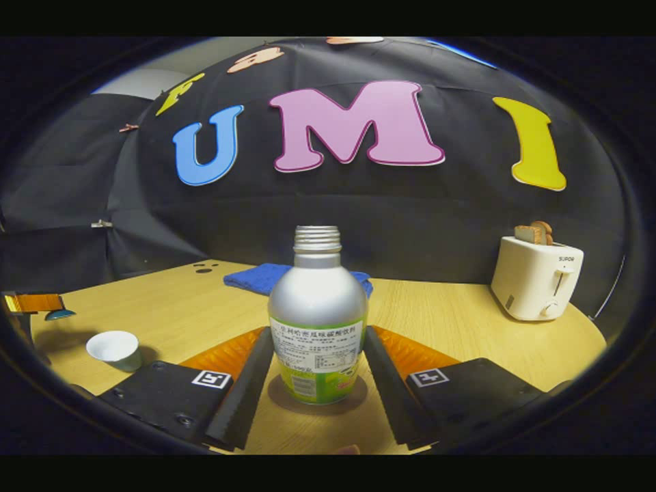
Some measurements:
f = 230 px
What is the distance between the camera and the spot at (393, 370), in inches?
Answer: It's roughly 3.5 in from the lens.
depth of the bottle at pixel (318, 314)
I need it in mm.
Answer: Depth: 111 mm.
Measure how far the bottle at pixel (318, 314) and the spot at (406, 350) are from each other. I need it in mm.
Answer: That's roughly 55 mm.
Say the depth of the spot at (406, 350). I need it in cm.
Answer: That's 10.7 cm.
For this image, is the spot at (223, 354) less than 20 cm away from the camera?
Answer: Yes
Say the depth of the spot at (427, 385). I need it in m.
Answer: The camera is 0.066 m from the spot at (427, 385).
